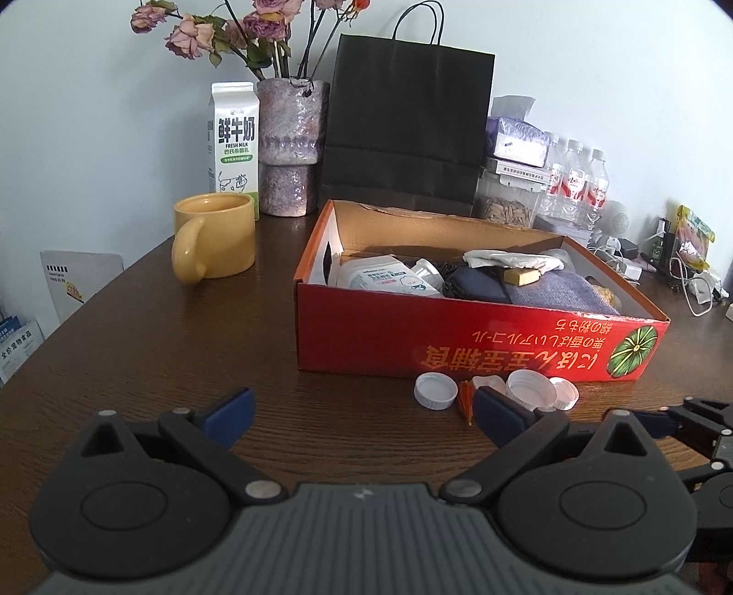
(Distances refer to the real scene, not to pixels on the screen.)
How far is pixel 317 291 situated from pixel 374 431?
93 mm

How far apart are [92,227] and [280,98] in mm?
661

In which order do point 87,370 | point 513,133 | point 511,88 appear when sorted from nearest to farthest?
point 87,370, point 513,133, point 511,88

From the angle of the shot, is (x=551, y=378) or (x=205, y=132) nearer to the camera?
(x=551, y=378)

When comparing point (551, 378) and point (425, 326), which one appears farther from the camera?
point (551, 378)

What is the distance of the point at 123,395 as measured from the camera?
7.57 inches

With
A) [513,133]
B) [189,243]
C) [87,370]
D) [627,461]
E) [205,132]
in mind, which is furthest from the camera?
[205,132]

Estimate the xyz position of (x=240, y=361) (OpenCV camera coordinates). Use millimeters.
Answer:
(-92, 42, 243)

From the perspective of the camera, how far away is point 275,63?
42.3 centimetres

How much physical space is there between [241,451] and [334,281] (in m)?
0.20

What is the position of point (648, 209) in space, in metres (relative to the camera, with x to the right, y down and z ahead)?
(0.697, -0.236, 0.598)

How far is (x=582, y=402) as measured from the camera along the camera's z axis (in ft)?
0.75

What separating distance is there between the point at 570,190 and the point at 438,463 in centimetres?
61.1

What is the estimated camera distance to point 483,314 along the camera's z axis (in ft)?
0.69

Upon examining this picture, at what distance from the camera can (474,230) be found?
0.41 metres

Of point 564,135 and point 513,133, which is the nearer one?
point 513,133

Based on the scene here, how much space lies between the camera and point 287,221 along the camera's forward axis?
0.54 meters

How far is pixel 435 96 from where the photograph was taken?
0.46 meters

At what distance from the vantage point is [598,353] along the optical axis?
0.757ft

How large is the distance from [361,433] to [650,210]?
0.87 metres

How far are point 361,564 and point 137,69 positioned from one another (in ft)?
2.92

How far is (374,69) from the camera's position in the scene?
445 mm

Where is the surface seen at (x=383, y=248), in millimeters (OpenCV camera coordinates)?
(25, -72, 426)
